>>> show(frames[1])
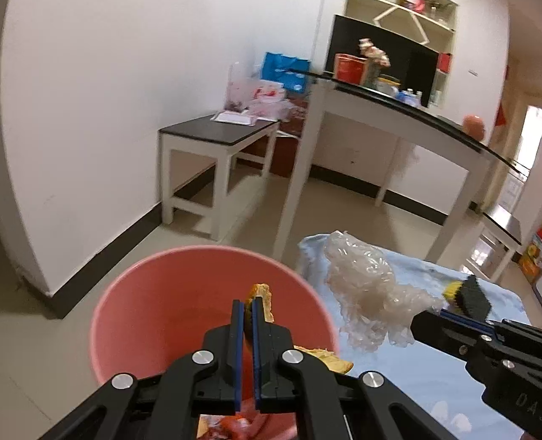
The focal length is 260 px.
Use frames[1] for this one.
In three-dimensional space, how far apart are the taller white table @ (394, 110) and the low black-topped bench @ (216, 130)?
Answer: 27.5 in
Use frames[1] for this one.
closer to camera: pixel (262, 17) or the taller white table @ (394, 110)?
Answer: the taller white table @ (394, 110)
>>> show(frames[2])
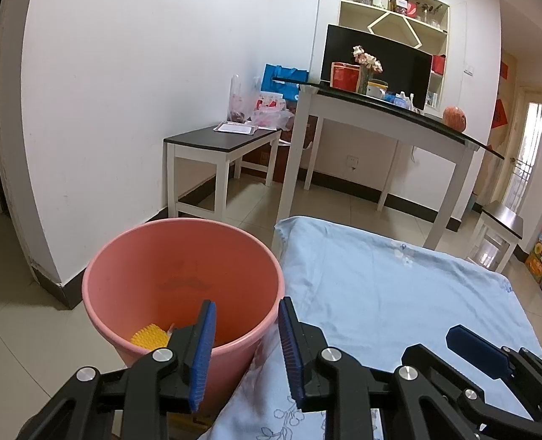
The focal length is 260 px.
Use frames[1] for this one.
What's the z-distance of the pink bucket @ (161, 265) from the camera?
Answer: 10.5 in
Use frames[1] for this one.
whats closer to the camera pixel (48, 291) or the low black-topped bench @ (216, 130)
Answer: pixel (48, 291)
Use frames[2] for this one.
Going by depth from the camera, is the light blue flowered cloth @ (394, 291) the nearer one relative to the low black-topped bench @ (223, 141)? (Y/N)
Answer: Y
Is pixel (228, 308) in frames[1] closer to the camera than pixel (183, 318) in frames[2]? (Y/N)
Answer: Y
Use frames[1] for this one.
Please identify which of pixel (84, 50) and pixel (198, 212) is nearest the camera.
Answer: pixel (84, 50)
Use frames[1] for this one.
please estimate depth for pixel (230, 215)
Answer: 53.1 in
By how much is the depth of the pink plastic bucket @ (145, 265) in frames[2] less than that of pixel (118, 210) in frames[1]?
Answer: 19.1 in
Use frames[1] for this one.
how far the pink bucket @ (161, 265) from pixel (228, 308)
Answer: 4.5 in
